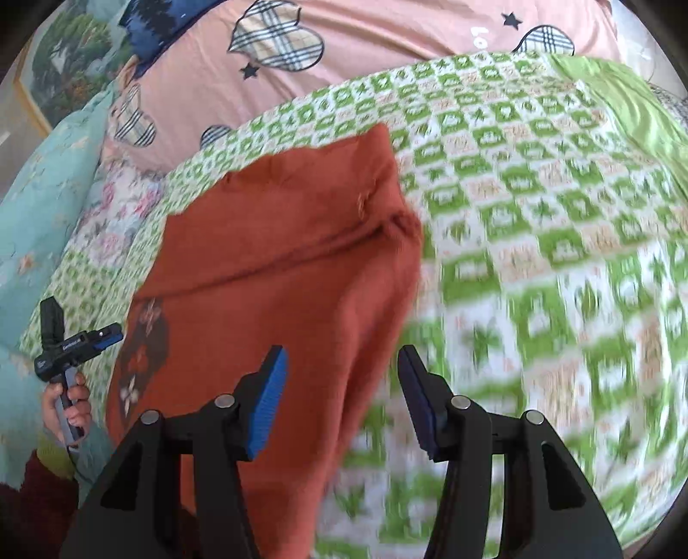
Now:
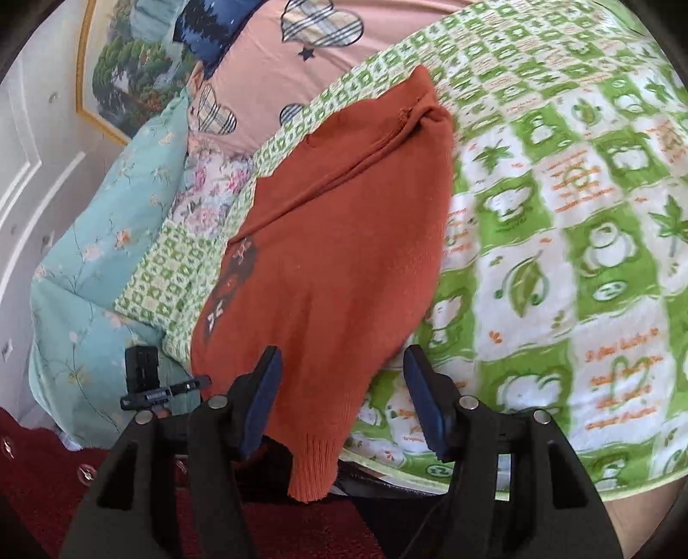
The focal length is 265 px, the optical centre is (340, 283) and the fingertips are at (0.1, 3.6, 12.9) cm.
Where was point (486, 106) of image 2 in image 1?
[469, 231]
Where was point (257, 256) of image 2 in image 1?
[169, 335]
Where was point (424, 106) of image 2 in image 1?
[391, 206]
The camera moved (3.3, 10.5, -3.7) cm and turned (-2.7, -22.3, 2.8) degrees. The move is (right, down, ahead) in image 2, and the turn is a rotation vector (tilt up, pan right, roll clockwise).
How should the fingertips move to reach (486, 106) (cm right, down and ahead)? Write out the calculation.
In image 1: (469, 231)
Lens distortion: too large to triangulate
Depth by eye: about 17.2 cm
Right of the camera: about 13.1 cm
Down from the camera: about -15.9 cm
Offset = (right, down, depth) - fingertips = (13.1, -15.9, 17.2) - (0.1, 3.6, 12.9) = (13.0, -19.5, 4.3) cm
Between the fingers? no
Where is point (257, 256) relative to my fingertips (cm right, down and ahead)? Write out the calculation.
In image 1: (169, 335)
Lens distortion: too large to triangulate
Depth by eye: about 35.5 cm
Right of the camera: about -11.6 cm
Down from the camera: about -3.7 cm
Offset = (right, down, depth) - fingertips = (-11.6, -3.7, 35.5) - (0.1, 3.6, 12.9) = (-11.7, -7.3, 22.6) cm
Between the fingers? no
